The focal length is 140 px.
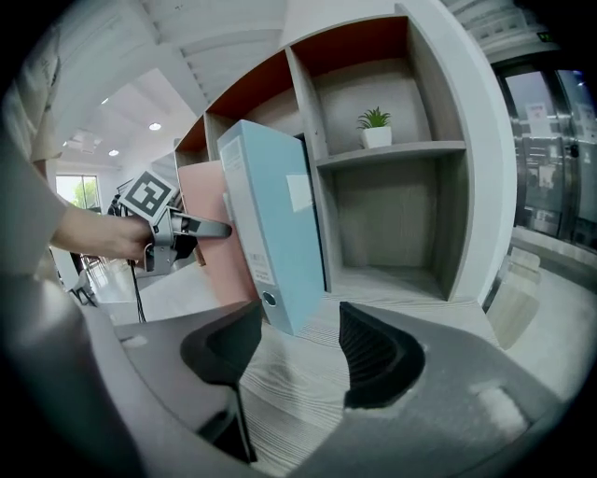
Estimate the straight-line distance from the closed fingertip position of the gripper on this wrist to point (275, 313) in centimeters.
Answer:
13.3

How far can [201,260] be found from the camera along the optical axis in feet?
1.847

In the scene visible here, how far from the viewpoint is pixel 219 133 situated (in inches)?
14.14

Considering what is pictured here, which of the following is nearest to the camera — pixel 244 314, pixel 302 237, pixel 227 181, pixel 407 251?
pixel 244 314

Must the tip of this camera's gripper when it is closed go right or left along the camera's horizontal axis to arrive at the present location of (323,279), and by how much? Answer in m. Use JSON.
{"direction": "right", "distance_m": 0.062}

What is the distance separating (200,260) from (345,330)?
2.208 feet

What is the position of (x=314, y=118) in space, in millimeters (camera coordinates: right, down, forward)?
(35, -236, 237)

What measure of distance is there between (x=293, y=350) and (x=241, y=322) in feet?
0.584

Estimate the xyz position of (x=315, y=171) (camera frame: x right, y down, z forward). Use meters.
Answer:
(0.031, -0.108, 0.229)

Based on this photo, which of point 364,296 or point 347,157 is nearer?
point 347,157

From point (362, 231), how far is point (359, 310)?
311mm

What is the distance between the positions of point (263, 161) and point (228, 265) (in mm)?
203

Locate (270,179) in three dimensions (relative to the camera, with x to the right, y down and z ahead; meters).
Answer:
(-0.033, -0.068, 0.167)

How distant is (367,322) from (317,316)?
0.209 meters

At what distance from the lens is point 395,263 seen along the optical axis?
0.333m

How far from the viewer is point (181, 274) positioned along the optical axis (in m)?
0.508

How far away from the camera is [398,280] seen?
279 millimetres

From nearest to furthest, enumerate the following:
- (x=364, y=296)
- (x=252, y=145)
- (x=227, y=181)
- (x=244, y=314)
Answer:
(x=244, y=314)
(x=252, y=145)
(x=227, y=181)
(x=364, y=296)

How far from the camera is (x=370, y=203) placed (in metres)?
0.322

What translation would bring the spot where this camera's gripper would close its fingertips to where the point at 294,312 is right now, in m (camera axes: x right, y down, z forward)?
(0.002, 0.071, 0.101)

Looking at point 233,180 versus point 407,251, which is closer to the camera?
point 233,180

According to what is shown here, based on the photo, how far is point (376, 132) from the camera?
20.1cm

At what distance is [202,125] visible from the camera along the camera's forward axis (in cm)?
36.6

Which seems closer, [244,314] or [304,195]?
[244,314]

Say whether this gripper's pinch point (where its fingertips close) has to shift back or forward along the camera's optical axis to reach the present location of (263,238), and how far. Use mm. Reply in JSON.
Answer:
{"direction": "forward", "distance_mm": 58}

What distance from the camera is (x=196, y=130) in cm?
37.9

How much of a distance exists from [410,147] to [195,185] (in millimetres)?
349
